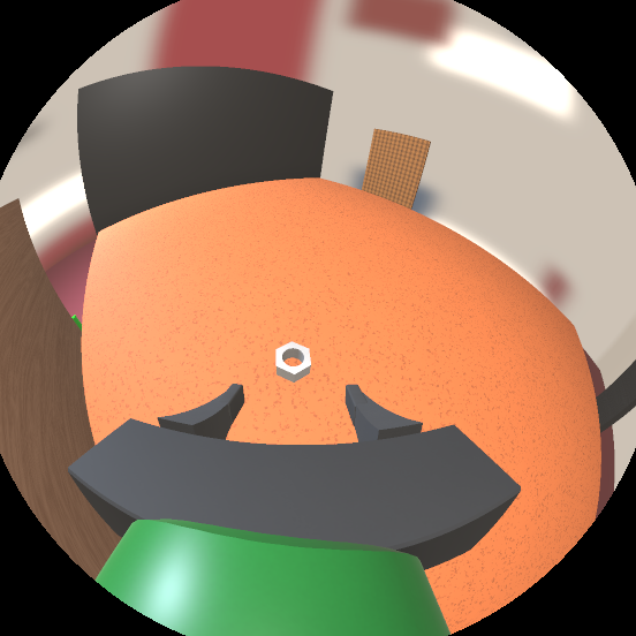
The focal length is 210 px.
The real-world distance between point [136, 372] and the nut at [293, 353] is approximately 7.0 inches.
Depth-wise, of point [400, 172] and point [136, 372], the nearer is point [136, 372].
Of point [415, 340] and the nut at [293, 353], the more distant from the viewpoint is point [415, 340].
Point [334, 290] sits 11.9 inches from the camera.
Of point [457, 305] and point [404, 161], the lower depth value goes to point [457, 305].
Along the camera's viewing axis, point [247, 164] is 27.9 inches out.
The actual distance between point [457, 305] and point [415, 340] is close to 6.0 inches.
